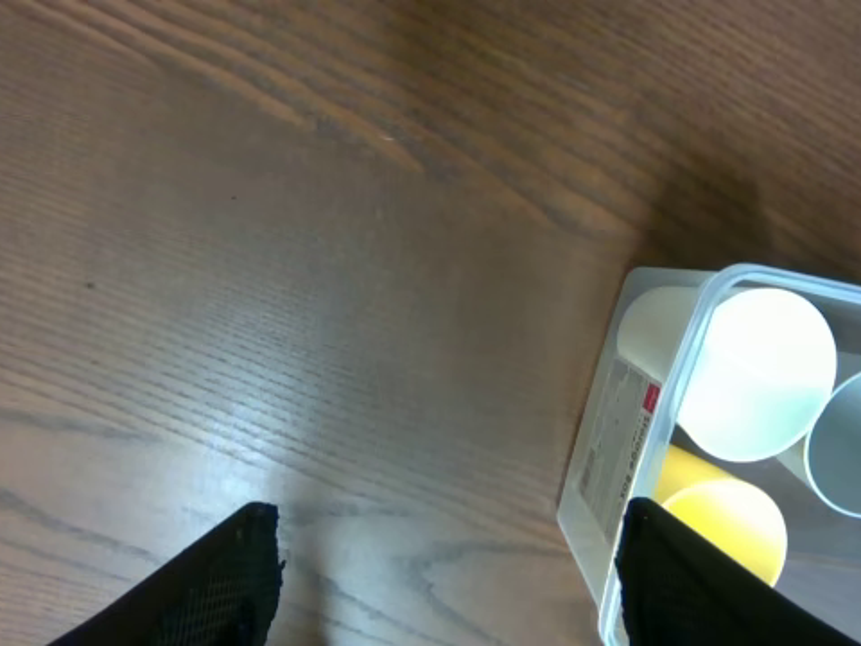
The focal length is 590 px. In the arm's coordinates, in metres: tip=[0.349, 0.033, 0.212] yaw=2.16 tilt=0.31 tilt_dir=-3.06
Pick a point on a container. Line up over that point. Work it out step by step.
Container: pixel (860, 582)
Going straight down, the gripper lands at: (370, 310)
Gap right in the picture: about 0.332 m
Gap up in the picture: about -0.196 m
Picture right, in the arm's axes = (cos(yaw), sin(yaw)) = (cos(2.16), sin(2.16)) = (-0.556, 0.831)
Picture up, in the arm's axes = (-sin(yaw), cos(yaw)) = (-0.831, -0.556)
Move = gap right * picture right + gap up * picture up = 0.332 * (-0.556, 0.831) + (-0.196) * (-0.831, -0.556) = (-0.022, 0.385) m
New position = tip + move = (0.349, 0.033) + (-0.022, 0.385) = (0.327, 0.418) m
Length of the move = sqrt((-0.022)^2 + 0.385^2) = 0.386 m
Already lined up (within 0.02 m)? 0.386 >= 0.02, so no
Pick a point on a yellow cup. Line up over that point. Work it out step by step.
Yellow cup: pixel (721, 505)
Going straight down, the gripper lands at: (370, 310)
Gap right in the picture: about 0.157 m
Gap up in the picture: about -0.081 m
Picture right, in the arm's axes = (cos(yaw), sin(yaw)) = (cos(2.16), sin(2.16)) = (-0.556, 0.831)
Picture up, in the arm's axes = (-sin(yaw), cos(yaw)) = (-0.831, -0.556)
Move = gap right * picture right + gap up * picture up = 0.157 * (-0.556, 0.831) + (-0.081) * (-0.831, -0.556) = (-0.020, 0.176) m
New position = tip + move = (0.349, 0.033) + (-0.020, 0.176) = (0.329, 0.209) m
Length of the move = sqrt((-0.020)^2 + 0.176^2) = 0.177 m
Already lined up (within 0.02 m)? 0.177 >= 0.02, so no
